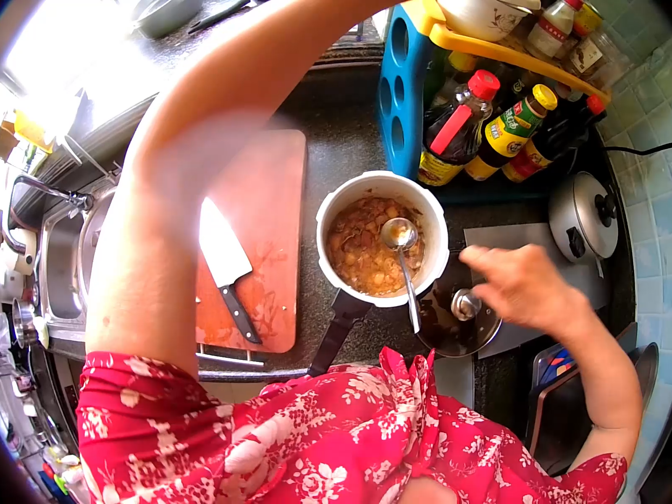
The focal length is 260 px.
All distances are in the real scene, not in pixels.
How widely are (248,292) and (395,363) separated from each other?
0.857 feet

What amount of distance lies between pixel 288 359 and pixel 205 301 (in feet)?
0.58

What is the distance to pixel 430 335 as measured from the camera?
46.2cm

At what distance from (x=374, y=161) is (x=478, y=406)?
1.780 ft

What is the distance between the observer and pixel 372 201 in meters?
0.41

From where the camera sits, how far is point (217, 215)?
0.42 meters

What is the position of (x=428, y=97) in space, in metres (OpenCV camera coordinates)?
(0.143, -0.246, 0.337)

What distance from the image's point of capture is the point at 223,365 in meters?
0.42

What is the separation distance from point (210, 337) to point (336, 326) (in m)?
0.24

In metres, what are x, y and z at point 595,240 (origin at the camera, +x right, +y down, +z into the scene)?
(0.550, -0.028, 0.336)

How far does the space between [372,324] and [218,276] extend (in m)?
0.27

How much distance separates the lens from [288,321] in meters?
0.40

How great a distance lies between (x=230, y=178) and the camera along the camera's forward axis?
42.9 cm

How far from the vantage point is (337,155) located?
469 mm

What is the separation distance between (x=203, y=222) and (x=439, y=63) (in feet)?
1.53

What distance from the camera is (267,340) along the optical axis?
397mm

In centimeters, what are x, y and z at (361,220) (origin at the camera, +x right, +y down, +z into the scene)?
(4.0, -5.0, 40.8)

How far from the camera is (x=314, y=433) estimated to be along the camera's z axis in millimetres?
139
